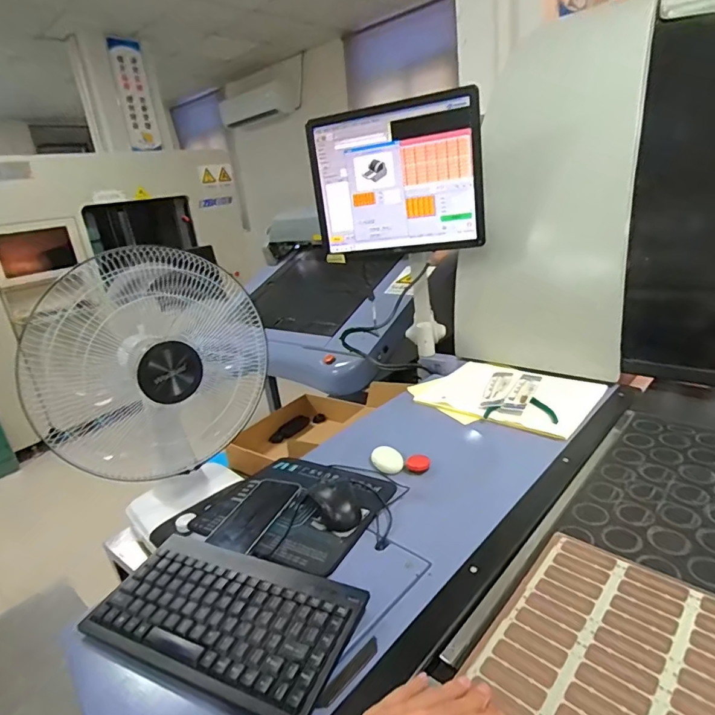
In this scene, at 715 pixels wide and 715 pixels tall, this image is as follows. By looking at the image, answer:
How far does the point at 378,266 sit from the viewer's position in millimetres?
2207

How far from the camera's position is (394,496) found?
27.74 inches

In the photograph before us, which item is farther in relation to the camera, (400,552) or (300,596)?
(400,552)

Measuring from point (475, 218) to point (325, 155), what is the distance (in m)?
0.373

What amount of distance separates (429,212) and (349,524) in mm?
696

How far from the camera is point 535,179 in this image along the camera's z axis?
1.066 m

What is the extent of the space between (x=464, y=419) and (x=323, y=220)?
0.588m

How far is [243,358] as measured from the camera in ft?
3.584

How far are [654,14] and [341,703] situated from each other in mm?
1357

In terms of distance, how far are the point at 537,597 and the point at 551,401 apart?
1.563 ft

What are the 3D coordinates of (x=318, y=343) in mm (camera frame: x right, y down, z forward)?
(-167, -58, 2012)

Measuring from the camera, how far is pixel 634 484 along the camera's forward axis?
2.193 feet

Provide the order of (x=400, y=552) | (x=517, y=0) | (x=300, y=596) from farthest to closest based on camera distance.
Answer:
(x=517, y=0) → (x=400, y=552) → (x=300, y=596)

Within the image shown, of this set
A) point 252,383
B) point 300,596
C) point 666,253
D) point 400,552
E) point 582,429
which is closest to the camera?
point 300,596

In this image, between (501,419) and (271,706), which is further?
(501,419)

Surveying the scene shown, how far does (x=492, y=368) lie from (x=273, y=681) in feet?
2.717

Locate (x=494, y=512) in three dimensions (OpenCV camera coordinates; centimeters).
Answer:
(19.0, 21.5, 65.0)

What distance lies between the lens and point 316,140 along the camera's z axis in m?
1.071

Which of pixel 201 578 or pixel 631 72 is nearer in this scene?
pixel 201 578

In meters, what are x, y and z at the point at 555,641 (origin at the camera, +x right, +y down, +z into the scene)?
(0.195, 0.279, 0.460)

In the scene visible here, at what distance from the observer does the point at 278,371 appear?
81.29 inches

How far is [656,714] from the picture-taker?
389 mm

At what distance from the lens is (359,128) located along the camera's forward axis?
1.039 m
